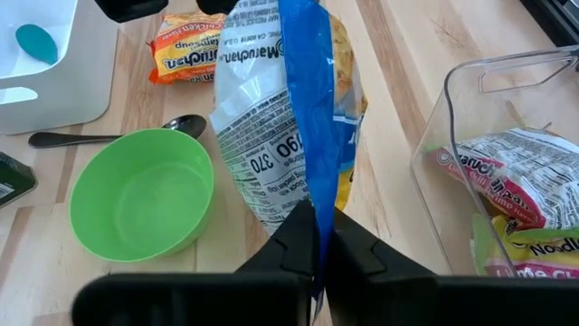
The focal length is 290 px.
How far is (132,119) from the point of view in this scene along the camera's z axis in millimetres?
333

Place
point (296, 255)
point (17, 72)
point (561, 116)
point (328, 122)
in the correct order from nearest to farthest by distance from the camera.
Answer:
point (296, 255) → point (328, 122) → point (561, 116) → point (17, 72)

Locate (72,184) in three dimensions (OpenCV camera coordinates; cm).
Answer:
(-22.1, 2.2, 29.7)

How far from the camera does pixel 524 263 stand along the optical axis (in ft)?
0.681

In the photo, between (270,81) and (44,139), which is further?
(44,139)

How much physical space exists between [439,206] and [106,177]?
30.8 centimetres

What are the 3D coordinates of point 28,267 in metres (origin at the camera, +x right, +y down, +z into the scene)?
(-0.232, 0.093, 0.259)

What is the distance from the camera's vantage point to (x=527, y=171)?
0.712ft

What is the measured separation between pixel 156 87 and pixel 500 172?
0.364m

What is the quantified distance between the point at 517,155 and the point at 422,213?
88 mm

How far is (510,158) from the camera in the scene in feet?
0.766

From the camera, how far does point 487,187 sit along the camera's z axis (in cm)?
23.3

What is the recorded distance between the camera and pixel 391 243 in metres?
0.261

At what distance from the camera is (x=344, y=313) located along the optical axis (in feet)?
0.237

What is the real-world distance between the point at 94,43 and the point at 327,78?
34.6cm

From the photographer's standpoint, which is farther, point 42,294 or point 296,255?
point 42,294

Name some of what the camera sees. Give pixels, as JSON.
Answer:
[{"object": "ramen packet", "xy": [289, 118]}]

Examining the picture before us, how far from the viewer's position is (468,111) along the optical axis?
0.267 metres
